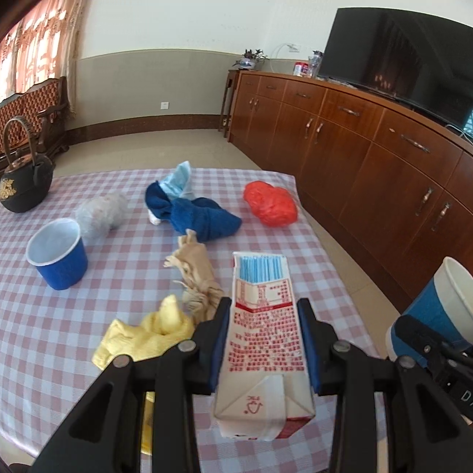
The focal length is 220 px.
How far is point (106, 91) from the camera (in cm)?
142.9
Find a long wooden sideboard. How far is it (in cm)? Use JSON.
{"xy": [403, 193], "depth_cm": 75.0}
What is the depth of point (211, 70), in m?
1.83
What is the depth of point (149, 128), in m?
2.00
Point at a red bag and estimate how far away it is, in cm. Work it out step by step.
Pixel: (272, 204)
Edge pixels: (253, 214), (288, 192)
Apparent size = √((288 − 253)² + (214 − 192)²) = 41 px
Actual size ≈ 5.8 cm
Distance from the camera = focal length × actual size ÷ apparent size = 220 × 5.8 ÷ 41 = 31.1 cm
